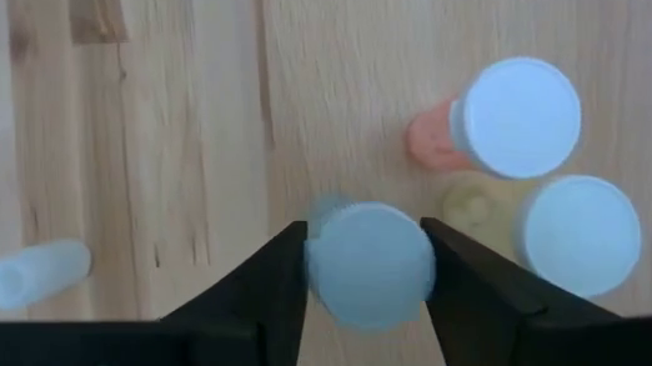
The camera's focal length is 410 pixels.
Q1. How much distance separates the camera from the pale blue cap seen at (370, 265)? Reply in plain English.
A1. The pale blue cap seen at (370, 265) sits 87 mm from the camera.

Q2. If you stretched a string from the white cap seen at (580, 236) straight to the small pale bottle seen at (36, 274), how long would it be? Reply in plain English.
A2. In the real scene, the white cap seen at (580, 236) and the small pale bottle seen at (36, 274) are separated by 267 mm, point to point.

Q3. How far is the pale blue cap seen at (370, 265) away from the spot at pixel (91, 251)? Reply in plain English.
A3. Straight-line distance, the pale blue cap seen at (370, 265) to the spot at pixel (91, 251): 270 mm.

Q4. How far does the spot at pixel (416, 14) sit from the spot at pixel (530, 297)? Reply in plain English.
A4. As the crow flies, the spot at pixel (530, 297) to the spot at pixel (416, 14) is 115 mm.

